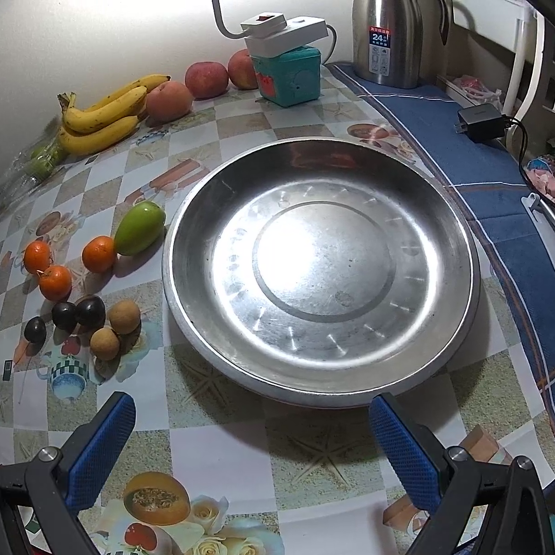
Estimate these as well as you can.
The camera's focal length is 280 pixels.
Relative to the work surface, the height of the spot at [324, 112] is 0 centimeters.
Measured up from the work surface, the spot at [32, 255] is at 3 centimeters.
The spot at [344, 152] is 2 centimeters above the work surface.
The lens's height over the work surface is 18 centimeters.
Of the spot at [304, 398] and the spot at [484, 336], the spot at [304, 398] is higher.
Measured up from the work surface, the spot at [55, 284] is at 2 centimeters.
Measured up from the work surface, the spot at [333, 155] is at 2 centimeters.
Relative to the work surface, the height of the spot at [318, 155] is 2 centimeters.
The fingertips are 5 centimeters off the work surface.
